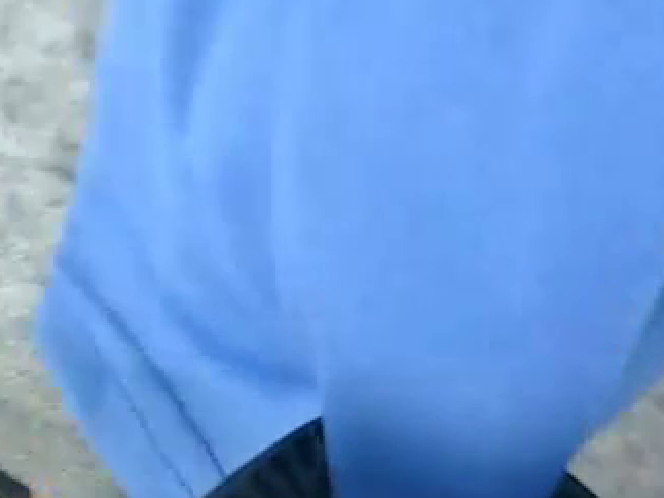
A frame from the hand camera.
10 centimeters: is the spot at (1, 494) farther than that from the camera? Yes
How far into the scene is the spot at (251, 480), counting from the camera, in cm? 11.2 centimeters
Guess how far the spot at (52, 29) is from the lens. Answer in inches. 8.1 inches
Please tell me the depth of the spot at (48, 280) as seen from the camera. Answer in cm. 22.8 centimeters
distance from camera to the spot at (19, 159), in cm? 22.0 centimeters
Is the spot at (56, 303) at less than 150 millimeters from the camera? No
